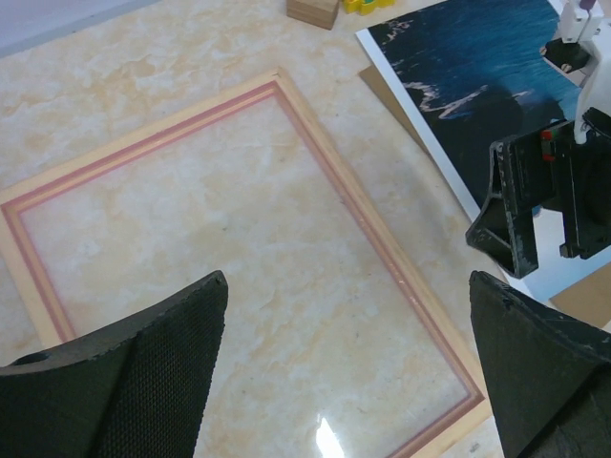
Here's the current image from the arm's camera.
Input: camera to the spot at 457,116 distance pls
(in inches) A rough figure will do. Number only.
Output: 19
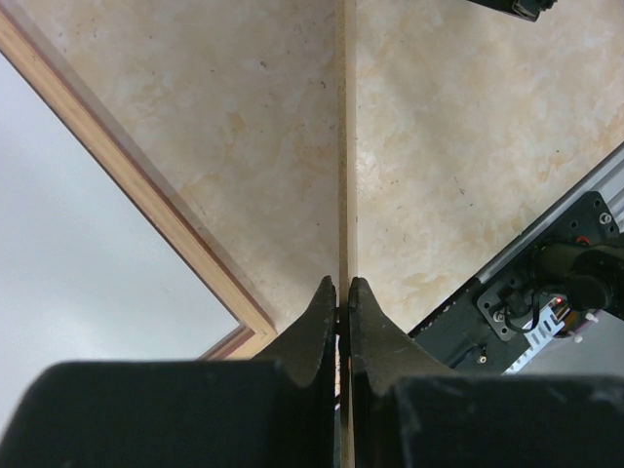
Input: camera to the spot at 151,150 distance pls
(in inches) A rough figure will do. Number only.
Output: 15
